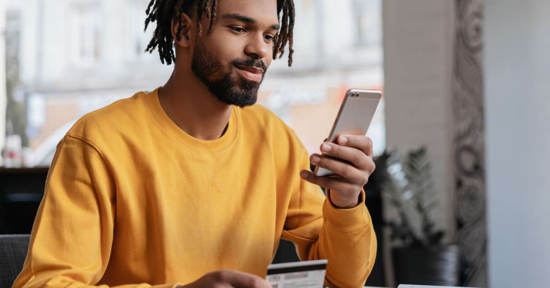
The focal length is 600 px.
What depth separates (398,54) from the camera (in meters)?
3.38

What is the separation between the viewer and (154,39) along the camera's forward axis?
121 cm

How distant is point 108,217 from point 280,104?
4.02 meters

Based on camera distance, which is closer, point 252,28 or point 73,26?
point 252,28

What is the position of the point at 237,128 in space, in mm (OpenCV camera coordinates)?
(-74, -31, 1172)

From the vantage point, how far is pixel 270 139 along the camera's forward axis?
1194 mm

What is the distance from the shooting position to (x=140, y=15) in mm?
5070

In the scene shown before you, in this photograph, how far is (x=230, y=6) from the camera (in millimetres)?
1055

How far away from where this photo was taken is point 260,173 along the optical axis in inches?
44.8

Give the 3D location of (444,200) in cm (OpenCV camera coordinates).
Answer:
(91, 31, 325)

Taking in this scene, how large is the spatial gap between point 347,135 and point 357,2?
3.96 metres

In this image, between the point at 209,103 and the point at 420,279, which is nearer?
the point at 209,103

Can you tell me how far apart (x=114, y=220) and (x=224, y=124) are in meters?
0.27

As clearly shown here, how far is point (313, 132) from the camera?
4930 mm

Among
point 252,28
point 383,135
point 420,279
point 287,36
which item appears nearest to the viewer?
point 252,28

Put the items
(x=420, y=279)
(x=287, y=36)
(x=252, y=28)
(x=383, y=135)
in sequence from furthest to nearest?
(x=383, y=135)
(x=420, y=279)
(x=287, y=36)
(x=252, y=28)

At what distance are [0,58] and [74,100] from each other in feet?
2.23

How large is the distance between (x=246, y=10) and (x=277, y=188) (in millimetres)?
358

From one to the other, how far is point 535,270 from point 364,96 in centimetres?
266

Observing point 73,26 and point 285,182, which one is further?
point 73,26

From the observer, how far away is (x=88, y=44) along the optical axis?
205 inches

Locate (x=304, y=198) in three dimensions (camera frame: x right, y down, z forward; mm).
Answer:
(60, 112, 1241)

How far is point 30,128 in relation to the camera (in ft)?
17.2
